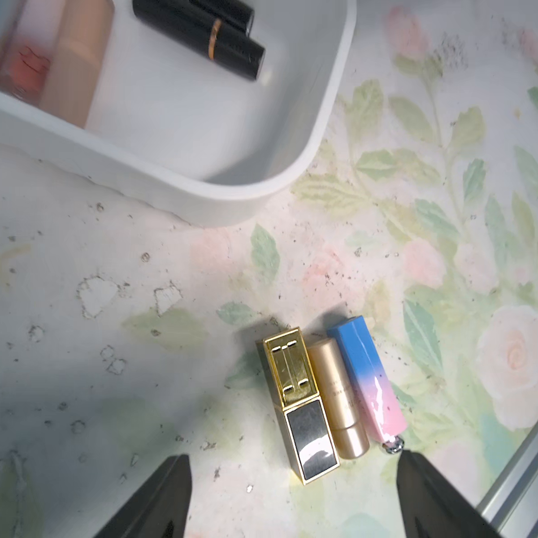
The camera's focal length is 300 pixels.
<question>gripper axis vs the gold-and-black square lipstick at <301, 409>: inside 2 centimetres? Reply YES or NO.</question>
<answer>NO</answer>
